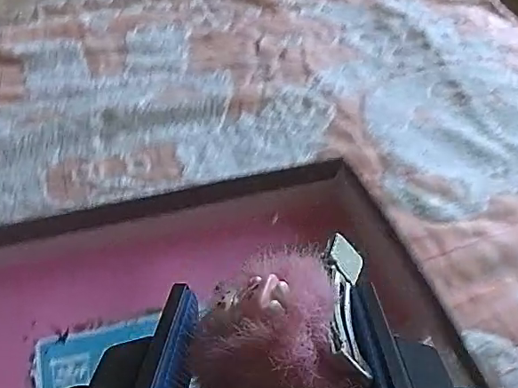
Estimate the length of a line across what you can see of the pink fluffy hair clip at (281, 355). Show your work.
Actual span ≈ 2.5 cm
Edges: (199, 381), (331, 340)
Apparent span = sqrt((331 - 199)^2 + (381 - 340)^2) = 138 px
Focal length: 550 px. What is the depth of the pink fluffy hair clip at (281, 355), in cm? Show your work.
Distance = focal length * actual span / apparent span = 550 * 2.5 / 138 = 10.0 cm
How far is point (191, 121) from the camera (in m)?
0.45
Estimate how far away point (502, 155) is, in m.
0.42
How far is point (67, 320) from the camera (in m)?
0.30
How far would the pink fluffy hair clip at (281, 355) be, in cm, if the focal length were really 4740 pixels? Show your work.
Distance = focal length * actual span / apparent span = 4740 * 2.5 / 138 = 85.9 cm
